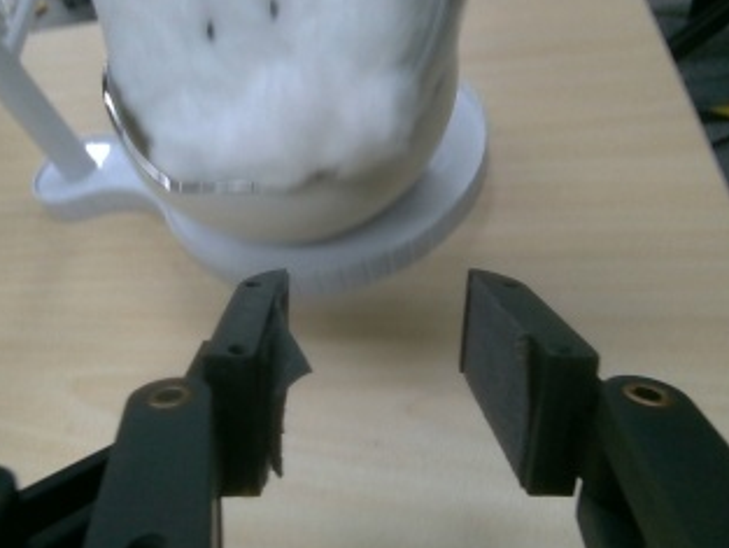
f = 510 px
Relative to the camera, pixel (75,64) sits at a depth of 15.7 inches.
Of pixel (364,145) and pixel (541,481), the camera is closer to pixel (541,481).
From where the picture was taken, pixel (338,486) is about 6.7 inches away.
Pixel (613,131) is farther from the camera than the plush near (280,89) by 4.2 inches.
